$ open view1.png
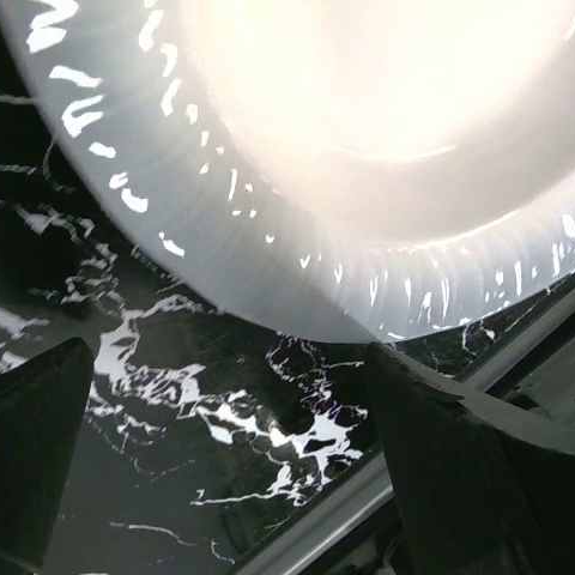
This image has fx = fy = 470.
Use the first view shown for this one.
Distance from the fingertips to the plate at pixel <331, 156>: 6.8 centimetres.
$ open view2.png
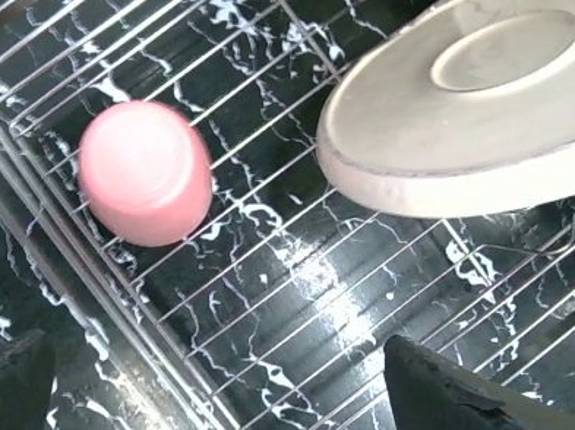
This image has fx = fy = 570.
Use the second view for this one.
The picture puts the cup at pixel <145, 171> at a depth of 26.2 centimetres.
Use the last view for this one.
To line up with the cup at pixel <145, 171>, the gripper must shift left.
